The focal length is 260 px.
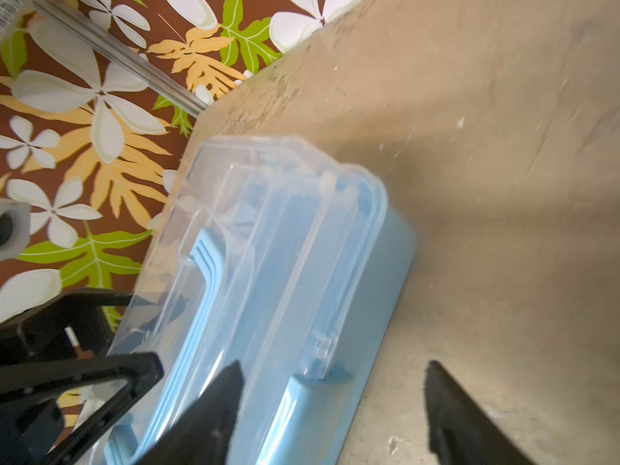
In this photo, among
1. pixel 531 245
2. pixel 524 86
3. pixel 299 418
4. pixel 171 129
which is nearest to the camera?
pixel 299 418

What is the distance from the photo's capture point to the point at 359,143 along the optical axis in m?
0.277

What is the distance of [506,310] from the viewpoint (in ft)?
0.487

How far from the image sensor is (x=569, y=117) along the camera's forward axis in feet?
0.505

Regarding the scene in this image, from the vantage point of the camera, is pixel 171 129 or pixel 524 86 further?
pixel 171 129

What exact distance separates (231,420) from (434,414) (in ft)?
0.221

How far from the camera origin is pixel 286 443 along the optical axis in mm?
127

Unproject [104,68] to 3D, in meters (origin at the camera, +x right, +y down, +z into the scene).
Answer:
(-0.483, -0.361, 0.654)

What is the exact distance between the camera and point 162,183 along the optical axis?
0.743 m

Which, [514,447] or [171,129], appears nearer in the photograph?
[514,447]

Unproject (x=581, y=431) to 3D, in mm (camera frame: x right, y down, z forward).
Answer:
(130, 88, 115)

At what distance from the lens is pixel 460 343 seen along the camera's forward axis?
6.27 inches

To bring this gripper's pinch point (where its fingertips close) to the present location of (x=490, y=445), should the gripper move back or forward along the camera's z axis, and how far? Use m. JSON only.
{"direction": "back", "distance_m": 0.035}

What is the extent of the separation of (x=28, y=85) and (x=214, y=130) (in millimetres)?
359

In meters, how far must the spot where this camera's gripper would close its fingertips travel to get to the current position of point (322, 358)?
0.042

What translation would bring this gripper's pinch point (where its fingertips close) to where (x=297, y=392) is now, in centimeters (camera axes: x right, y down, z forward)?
(-1.3, 2.1, 3.2)

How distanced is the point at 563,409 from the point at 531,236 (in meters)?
0.085

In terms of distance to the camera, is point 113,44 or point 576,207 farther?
point 113,44

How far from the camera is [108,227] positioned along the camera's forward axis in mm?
663

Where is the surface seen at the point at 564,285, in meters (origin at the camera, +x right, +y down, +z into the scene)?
(0.140, 0.027, 0.133)

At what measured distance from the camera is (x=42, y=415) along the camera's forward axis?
0.160 meters

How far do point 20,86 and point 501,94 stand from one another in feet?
2.719

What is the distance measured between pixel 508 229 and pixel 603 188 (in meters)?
0.049

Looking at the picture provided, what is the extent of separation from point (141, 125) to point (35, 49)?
20.4 cm

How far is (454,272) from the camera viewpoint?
0.174 m

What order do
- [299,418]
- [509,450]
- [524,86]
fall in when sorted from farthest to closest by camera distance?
[524,86] > [299,418] > [509,450]

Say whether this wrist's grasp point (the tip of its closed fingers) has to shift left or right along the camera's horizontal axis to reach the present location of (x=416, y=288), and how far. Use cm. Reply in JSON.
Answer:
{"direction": "right", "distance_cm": 7.2}
